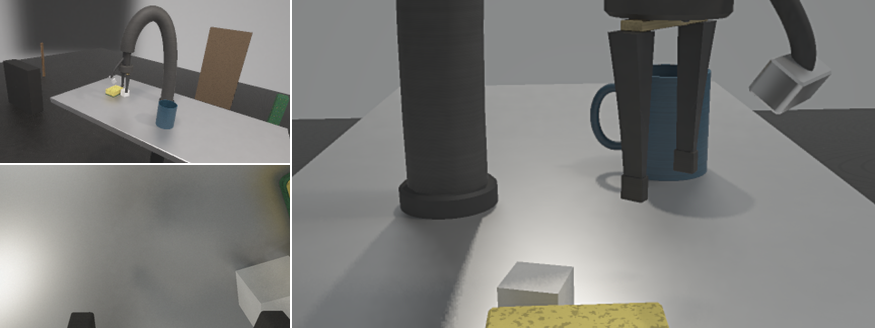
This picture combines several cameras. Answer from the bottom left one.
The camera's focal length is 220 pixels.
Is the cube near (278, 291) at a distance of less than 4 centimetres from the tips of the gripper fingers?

no

